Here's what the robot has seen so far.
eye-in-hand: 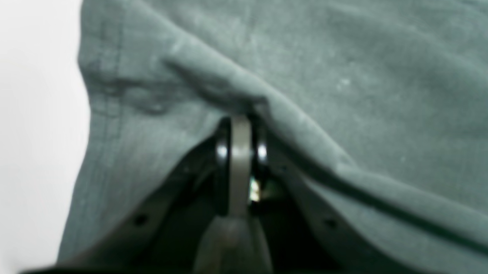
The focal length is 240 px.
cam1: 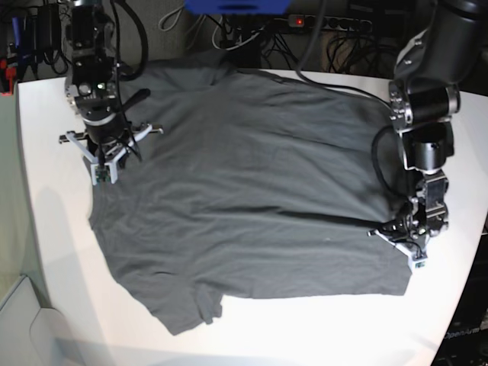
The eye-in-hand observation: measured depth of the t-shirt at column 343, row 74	5.5 in
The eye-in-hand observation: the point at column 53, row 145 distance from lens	4.7 in
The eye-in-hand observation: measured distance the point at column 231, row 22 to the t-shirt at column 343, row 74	2.8 in
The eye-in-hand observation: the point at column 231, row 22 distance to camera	5.2 in
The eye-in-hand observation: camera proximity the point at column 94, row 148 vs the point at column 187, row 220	the point at column 187, row 220
